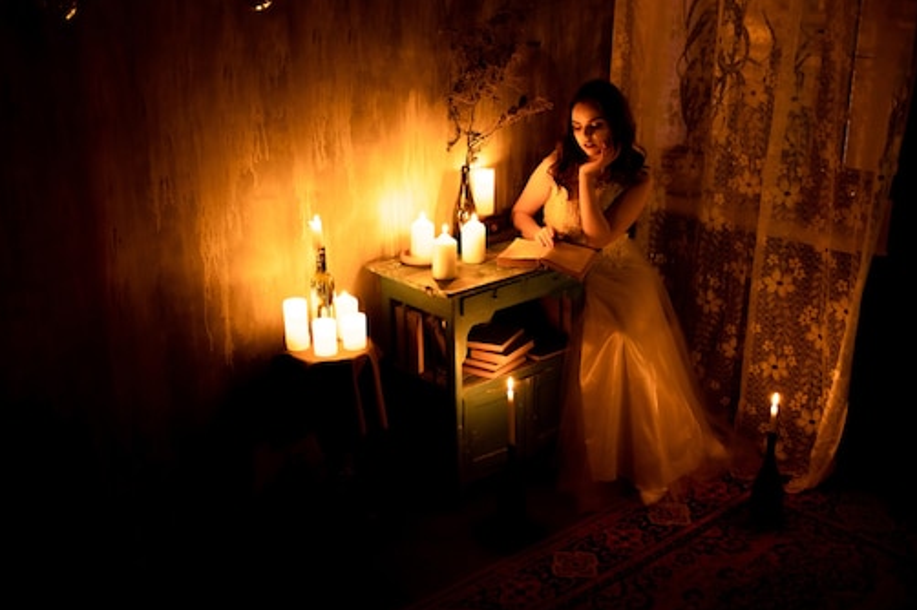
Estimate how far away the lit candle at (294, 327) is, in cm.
318.6
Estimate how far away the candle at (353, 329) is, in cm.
319.5
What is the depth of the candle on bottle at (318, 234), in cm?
319.9
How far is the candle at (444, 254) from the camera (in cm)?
332.4
